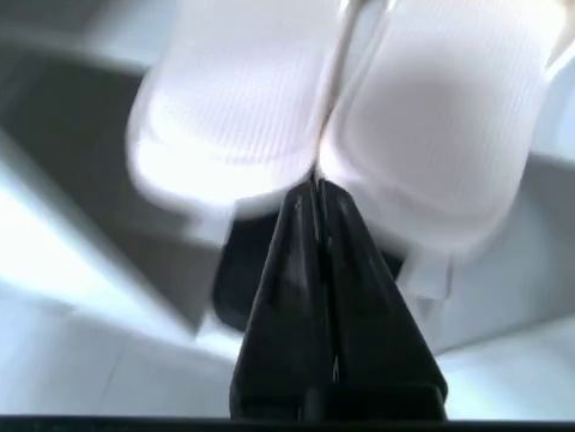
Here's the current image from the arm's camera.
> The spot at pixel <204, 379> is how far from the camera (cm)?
about 64.7 cm
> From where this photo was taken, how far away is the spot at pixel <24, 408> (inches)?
about 25.3 in
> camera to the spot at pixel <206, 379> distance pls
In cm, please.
about 64.7 cm
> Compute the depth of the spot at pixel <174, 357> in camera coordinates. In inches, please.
about 26.1 in
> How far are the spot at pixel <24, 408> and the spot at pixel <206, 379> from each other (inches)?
about 11.9 in
